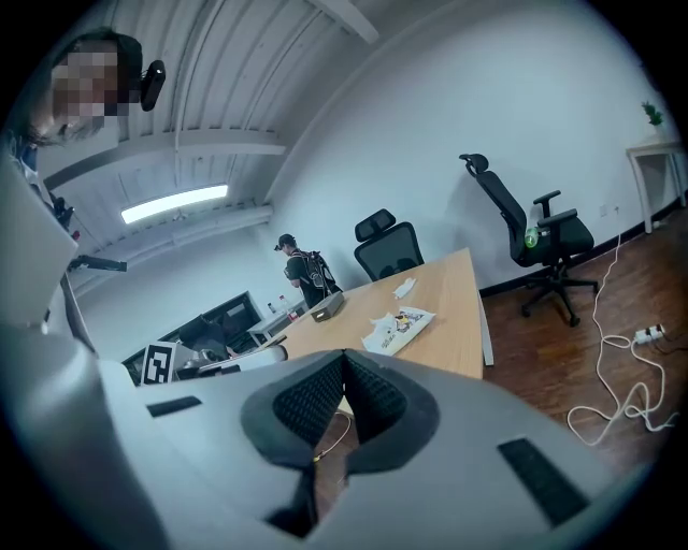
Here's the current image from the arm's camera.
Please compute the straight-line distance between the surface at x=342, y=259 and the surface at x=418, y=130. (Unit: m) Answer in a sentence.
They're about 1.8 metres apart.
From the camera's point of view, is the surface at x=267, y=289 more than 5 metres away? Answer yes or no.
no
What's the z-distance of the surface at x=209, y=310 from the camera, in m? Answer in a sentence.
The camera is 2.2 metres from the surface at x=209, y=310.
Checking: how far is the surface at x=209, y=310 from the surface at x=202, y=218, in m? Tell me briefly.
Best guess: 1.5 metres.
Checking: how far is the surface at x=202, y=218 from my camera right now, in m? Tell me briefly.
Roughly 2.0 metres from the viewpoint.
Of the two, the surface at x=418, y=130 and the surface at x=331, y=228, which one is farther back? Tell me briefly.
Looks like the surface at x=331, y=228.
